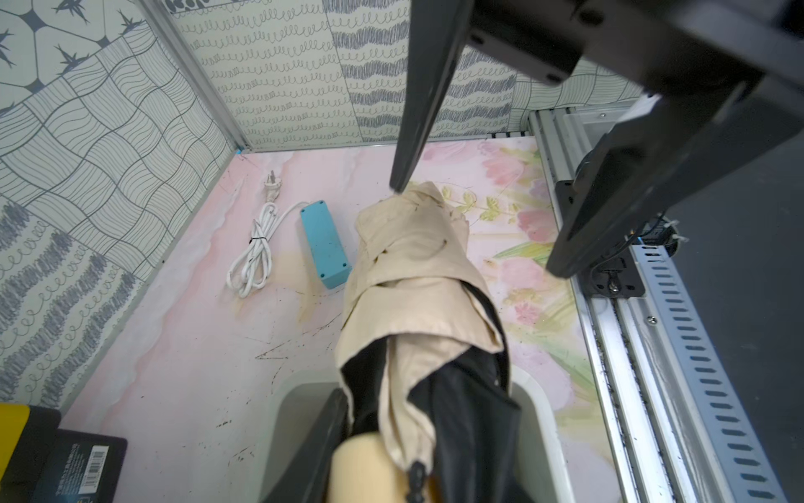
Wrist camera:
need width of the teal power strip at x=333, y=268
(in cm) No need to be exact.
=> 5
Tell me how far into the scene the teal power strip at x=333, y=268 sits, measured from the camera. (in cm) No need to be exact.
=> 43
